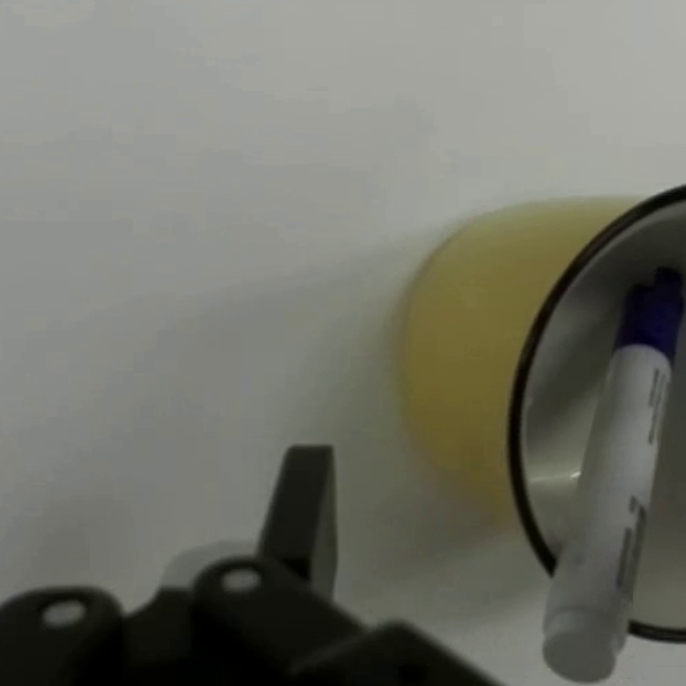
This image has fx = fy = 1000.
- Along the viewing direction, how far away is the marker? [cm] Roughly is fine. Return JSON.
- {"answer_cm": 17}
- Does the marker fit in 3 cm of space side to side? Return JSON.
- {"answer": true}
